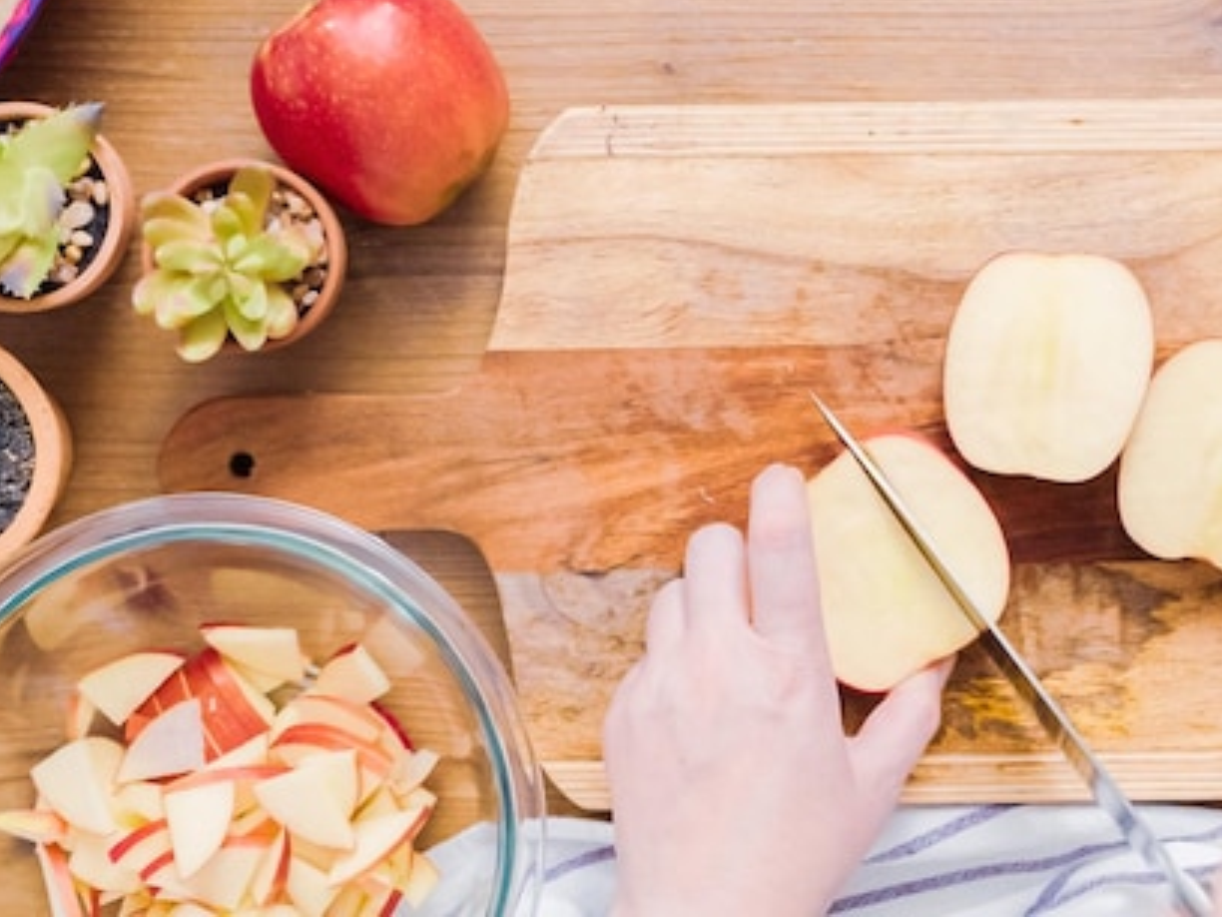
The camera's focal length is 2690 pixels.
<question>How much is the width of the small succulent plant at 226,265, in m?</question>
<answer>0.060 m</answer>
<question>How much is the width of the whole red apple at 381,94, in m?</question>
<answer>0.081 m</answer>
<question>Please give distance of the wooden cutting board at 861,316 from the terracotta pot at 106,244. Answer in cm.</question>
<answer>25.9 cm</answer>
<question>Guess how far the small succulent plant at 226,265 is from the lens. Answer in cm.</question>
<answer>88.3 cm</answer>
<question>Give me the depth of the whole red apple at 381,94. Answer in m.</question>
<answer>0.891 m</answer>
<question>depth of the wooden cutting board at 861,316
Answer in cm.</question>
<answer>93.8 cm</answer>
